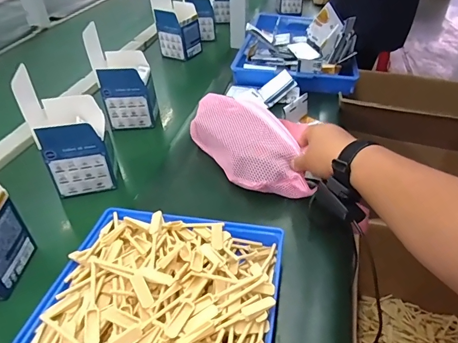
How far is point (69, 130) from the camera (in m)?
0.51
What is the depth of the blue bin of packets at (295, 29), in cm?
89.3
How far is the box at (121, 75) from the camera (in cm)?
70.7
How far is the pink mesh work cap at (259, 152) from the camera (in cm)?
62.6
